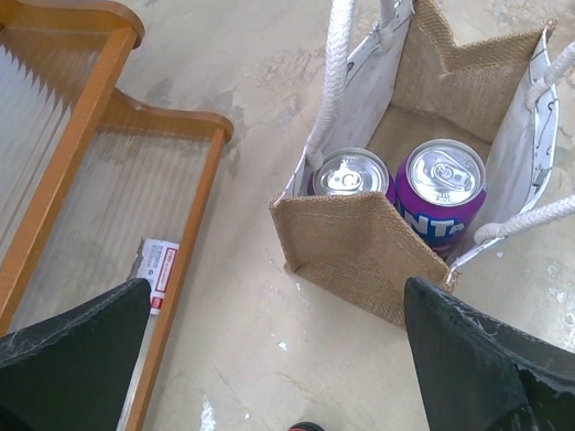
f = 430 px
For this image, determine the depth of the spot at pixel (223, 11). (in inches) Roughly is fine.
22 in
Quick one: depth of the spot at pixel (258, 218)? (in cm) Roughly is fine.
43 cm
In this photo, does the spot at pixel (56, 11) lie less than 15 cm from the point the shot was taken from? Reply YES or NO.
NO
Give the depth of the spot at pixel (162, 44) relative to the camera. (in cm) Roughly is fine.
56 cm
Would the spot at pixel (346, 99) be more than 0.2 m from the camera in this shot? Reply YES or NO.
YES
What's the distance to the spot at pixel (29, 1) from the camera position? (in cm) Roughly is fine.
35 cm
